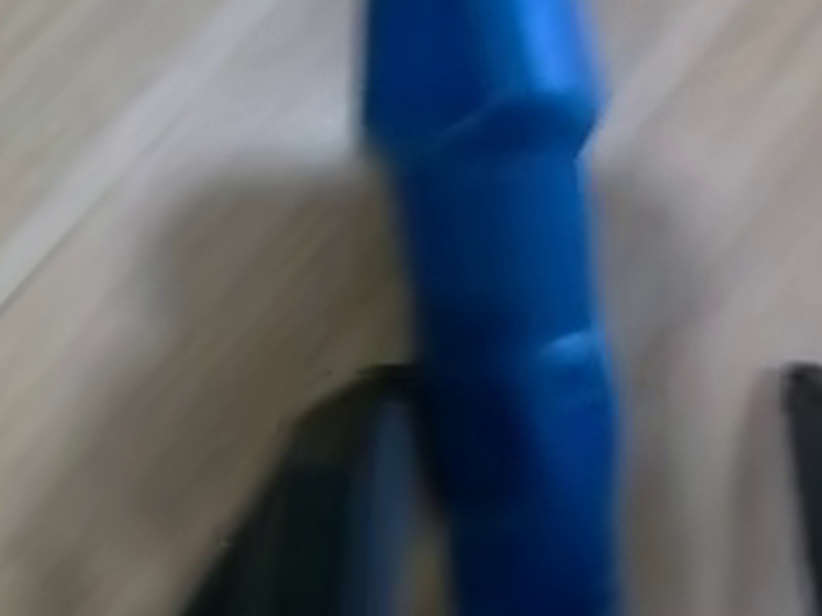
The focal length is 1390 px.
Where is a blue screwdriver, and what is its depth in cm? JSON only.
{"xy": [491, 253], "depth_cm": 11.6}
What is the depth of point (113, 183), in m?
0.128
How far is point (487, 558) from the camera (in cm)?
12.0
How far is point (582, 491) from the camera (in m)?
0.119
